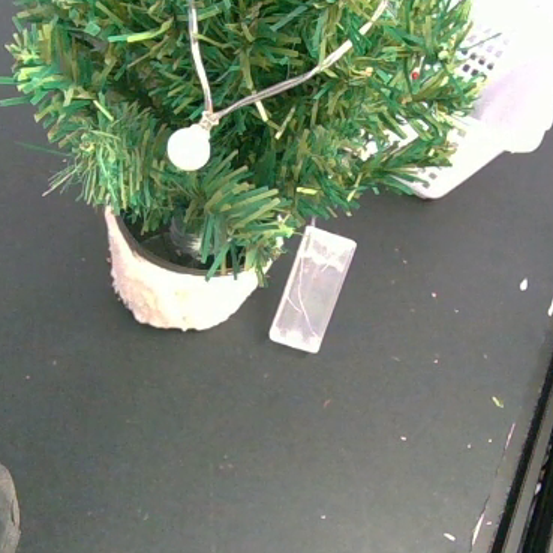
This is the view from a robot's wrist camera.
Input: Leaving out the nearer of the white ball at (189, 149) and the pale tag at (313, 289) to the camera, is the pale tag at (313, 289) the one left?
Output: Yes.
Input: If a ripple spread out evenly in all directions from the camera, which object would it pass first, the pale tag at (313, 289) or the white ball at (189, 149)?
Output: The white ball.
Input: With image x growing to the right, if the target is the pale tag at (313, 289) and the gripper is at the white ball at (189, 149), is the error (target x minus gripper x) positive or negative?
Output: Positive.
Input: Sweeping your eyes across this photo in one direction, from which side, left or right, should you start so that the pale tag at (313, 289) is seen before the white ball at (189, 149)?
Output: Right.
